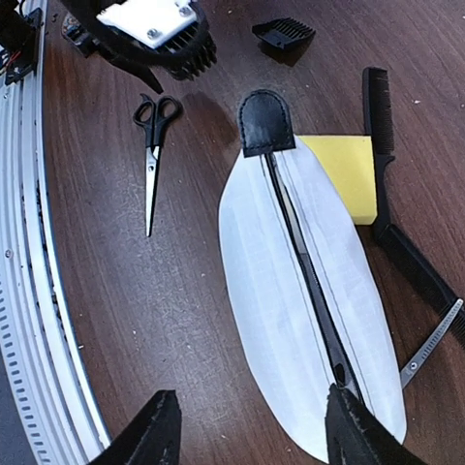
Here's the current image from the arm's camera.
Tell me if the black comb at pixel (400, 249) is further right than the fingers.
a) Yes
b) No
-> a
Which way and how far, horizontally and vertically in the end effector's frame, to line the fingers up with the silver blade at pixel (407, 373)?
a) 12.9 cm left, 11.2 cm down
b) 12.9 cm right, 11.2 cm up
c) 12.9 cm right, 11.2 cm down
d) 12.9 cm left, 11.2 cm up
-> c
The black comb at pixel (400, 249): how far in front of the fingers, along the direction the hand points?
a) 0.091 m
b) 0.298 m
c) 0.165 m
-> c
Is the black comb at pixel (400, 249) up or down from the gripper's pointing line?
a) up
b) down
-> b
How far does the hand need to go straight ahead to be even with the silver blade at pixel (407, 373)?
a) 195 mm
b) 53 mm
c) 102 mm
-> c
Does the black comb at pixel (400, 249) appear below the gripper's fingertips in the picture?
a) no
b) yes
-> a
